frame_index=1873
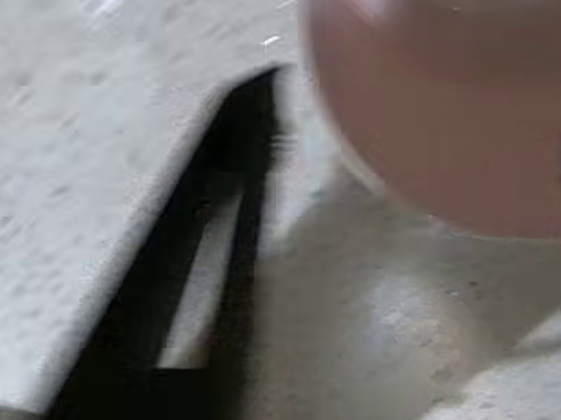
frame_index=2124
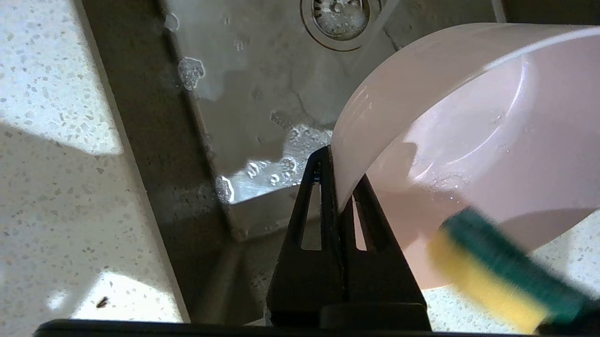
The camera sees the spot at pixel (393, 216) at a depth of sixteen centimetres.
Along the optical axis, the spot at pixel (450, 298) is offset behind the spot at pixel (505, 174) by eight centimetres.
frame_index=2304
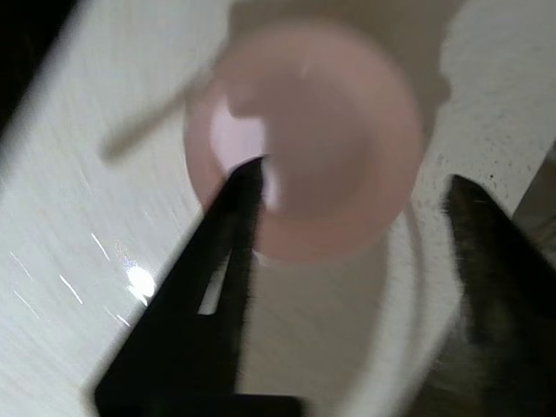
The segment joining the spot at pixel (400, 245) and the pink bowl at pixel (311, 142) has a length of nine centimetres.
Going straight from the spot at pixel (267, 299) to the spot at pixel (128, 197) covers ten centimetres.
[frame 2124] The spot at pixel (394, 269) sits eight centimetres from the camera.
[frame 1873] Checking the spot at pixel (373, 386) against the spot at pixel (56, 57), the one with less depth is the spot at pixel (56, 57).
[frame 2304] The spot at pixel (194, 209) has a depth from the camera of twenty-nine centimetres.
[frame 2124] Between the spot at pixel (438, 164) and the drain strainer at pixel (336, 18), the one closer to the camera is the spot at pixel (438, 164).
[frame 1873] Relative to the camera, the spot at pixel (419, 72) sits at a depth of twenty-two centimetres.
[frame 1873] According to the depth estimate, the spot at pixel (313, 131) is twenty-five centimetres from the camera.
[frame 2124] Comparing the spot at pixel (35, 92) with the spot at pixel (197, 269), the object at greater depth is the spot at pixel (197, 269).
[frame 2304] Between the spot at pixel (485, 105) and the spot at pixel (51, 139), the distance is twenty-seven centimetres.
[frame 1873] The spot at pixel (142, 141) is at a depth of twenty-four centimetres.
